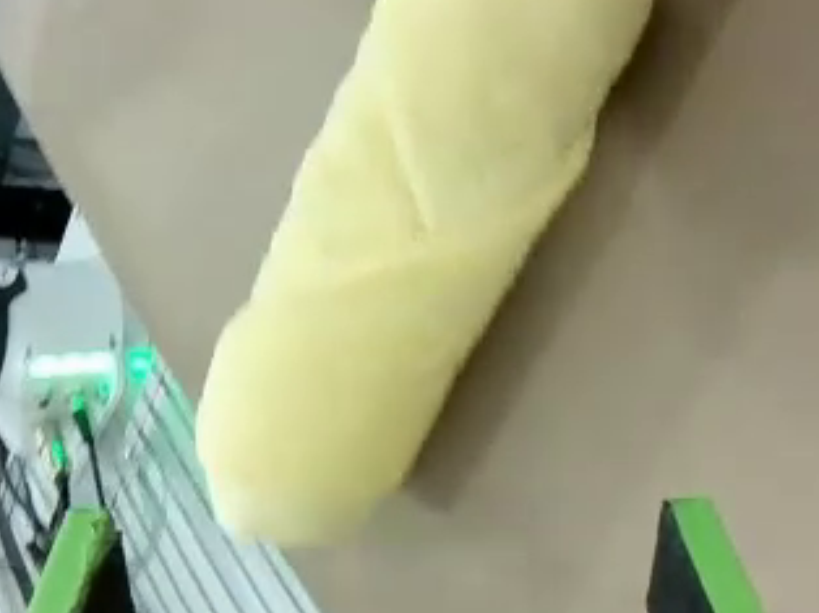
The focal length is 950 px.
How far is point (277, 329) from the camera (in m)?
0.295
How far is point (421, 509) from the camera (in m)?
0.342
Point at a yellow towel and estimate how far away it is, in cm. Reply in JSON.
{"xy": [449, 144], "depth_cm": 26.1}
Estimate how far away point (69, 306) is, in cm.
80.2
